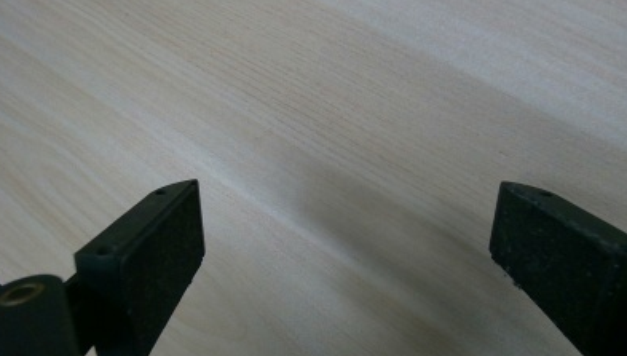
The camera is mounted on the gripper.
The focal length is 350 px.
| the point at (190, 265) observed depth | 8.6 centimeters |
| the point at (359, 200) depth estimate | 12.7 centimeters |
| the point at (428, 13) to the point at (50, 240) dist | 19.3 centimeters |
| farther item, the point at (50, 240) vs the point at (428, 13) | the point at (50, 240) |
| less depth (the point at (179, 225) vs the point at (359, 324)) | the point at (179, 225) |
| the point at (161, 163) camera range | 14.9 centimeters |
